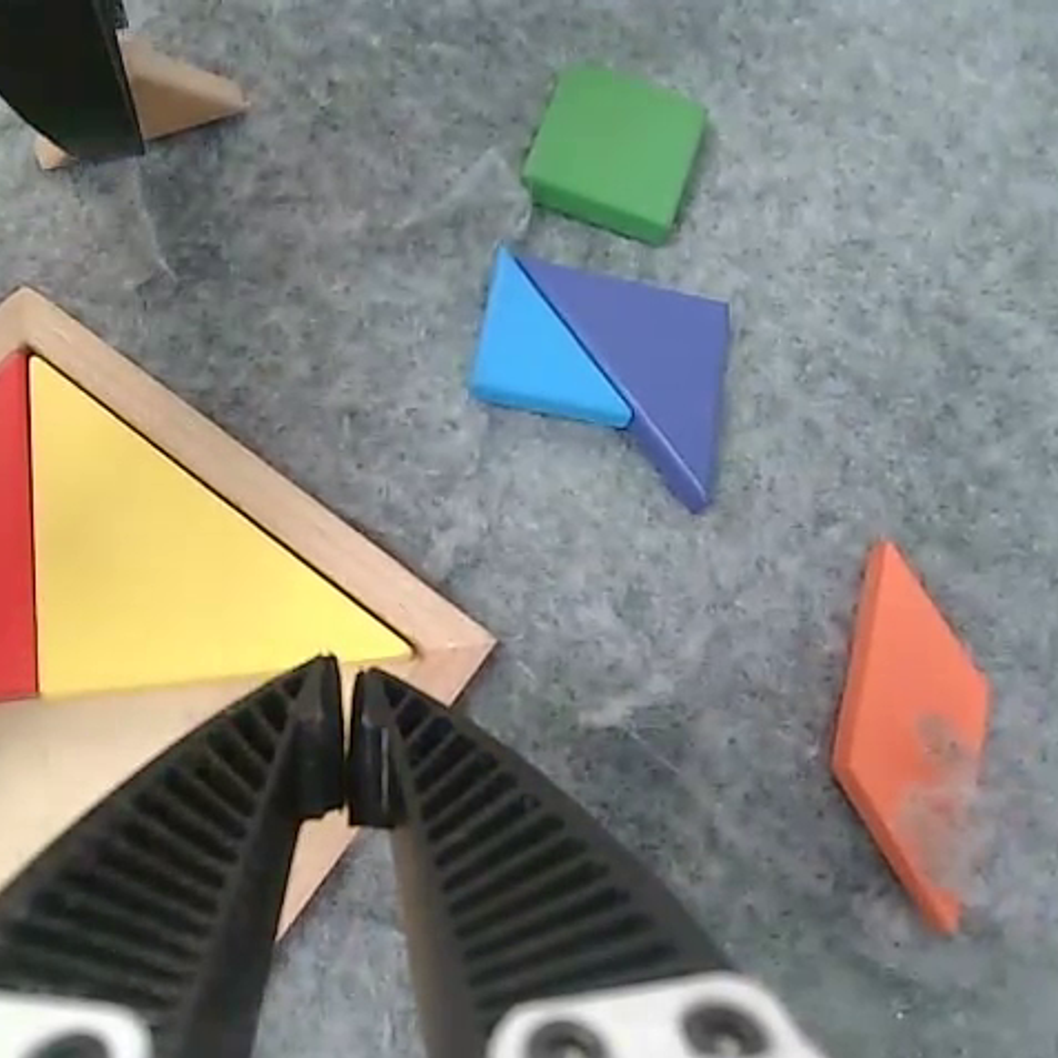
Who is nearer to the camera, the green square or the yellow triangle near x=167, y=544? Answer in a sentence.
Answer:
Between the green square and the yellow triangle near x=167, y=544, the one that comes first in depth is the yellow triangle.
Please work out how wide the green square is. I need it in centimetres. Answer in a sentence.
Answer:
The real-world width of the green square is close to 4 centimeters.
